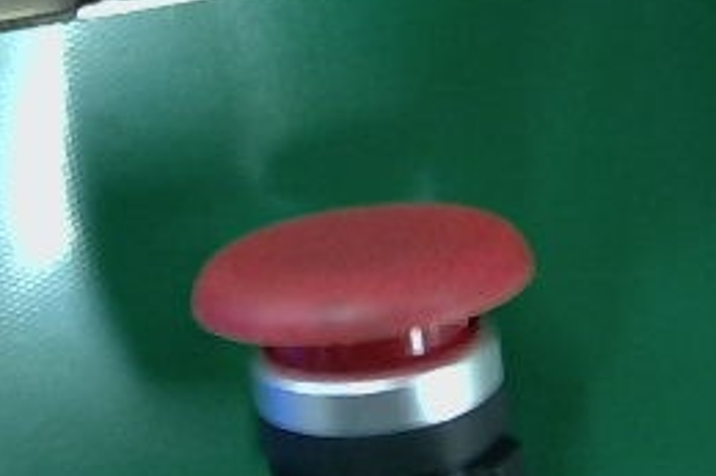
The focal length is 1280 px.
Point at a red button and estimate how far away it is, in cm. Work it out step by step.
Location: (378, 271)
Opposite edges: (194, 296), (531, 254)
Apparent size = sqrt((531 - 194)^2 + (296 - 254)^2) = 340 px
Actual size: about 3.9 cm
Distance = focal length * actual size / apparent size = 1280 * 3.9 / 340 = 14.7 cm
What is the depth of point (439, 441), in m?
0.137
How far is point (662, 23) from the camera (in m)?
0.180
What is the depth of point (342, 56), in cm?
18.0
